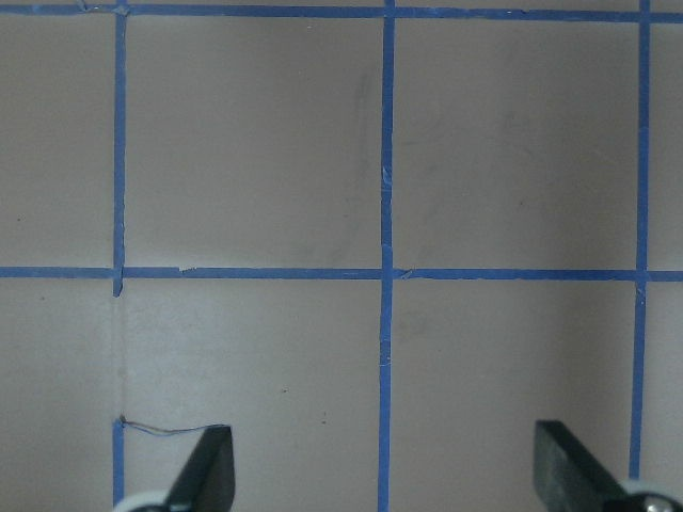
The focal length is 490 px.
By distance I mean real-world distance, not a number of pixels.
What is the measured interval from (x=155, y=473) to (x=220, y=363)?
0.394 ft

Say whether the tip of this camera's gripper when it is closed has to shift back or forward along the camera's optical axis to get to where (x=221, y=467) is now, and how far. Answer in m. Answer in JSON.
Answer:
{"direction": "back", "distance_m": 0.028}

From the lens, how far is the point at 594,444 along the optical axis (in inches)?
18.34

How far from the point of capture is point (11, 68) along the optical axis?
1.460 ft

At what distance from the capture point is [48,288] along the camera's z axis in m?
0.452

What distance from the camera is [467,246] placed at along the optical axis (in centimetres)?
45.8

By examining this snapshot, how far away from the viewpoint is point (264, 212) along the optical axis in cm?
45.4

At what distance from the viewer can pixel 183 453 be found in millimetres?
459

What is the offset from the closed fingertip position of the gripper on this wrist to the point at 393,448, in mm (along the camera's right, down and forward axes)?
(32, 124, 303)

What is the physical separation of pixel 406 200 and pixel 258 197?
0.445ft

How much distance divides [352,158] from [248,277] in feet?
0.480

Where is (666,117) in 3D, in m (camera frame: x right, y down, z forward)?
(0.296, -0.126, 0.457)

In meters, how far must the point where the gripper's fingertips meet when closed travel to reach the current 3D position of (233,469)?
0.047

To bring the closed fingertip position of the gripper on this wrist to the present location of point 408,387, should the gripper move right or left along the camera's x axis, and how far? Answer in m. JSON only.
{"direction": "right", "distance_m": 0.045}

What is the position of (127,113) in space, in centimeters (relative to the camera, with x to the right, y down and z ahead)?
(-20.1, -12.7, 44.8)

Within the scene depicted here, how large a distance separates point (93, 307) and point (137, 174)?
129 millimetres

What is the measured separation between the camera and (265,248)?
455 mm

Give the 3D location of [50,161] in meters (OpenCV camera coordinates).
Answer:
(-0.271, -0.083, 0.449)

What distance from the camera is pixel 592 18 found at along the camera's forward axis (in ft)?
1.485

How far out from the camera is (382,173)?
454 millimetres

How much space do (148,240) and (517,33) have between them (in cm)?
38.8

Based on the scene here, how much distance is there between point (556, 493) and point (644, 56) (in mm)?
463
